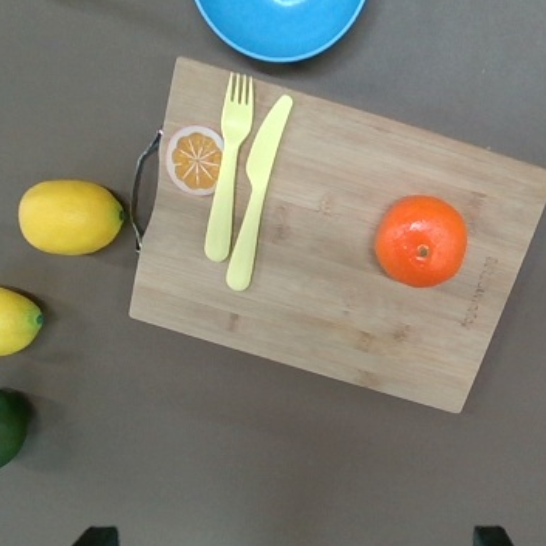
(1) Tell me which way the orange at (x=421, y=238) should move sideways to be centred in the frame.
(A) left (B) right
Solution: A
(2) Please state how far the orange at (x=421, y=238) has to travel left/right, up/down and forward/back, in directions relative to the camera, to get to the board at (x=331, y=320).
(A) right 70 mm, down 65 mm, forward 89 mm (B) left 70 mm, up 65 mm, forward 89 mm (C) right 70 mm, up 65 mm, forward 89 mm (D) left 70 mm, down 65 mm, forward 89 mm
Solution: D
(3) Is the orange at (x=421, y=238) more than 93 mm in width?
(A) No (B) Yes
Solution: A
